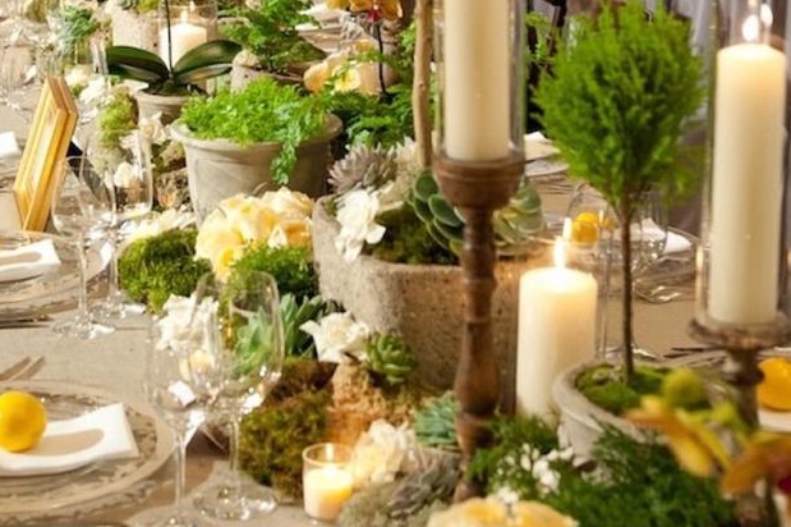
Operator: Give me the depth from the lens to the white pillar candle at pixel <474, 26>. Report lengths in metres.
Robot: 2.29 m.
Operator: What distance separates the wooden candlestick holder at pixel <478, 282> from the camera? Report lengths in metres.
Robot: 2.30 m.
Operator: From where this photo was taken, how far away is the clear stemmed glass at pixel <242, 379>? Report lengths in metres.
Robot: 2.49 m.
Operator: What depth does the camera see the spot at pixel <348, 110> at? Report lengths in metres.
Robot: 3.18 m.
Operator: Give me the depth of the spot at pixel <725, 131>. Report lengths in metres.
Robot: 2.16 m.
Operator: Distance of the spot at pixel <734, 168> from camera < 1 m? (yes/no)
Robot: No.
